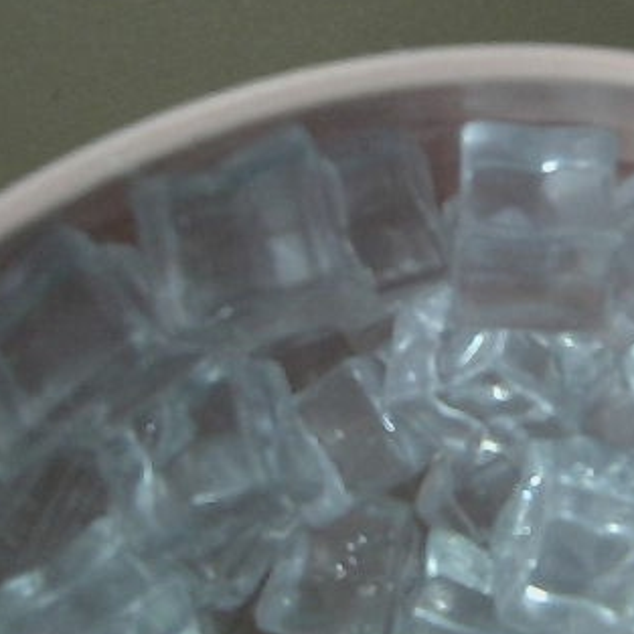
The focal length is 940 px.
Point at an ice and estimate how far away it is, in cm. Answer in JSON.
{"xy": [371, 551], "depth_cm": 15.1}
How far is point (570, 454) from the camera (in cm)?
14.2
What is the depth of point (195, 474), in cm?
13.8
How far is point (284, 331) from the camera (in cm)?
13.3
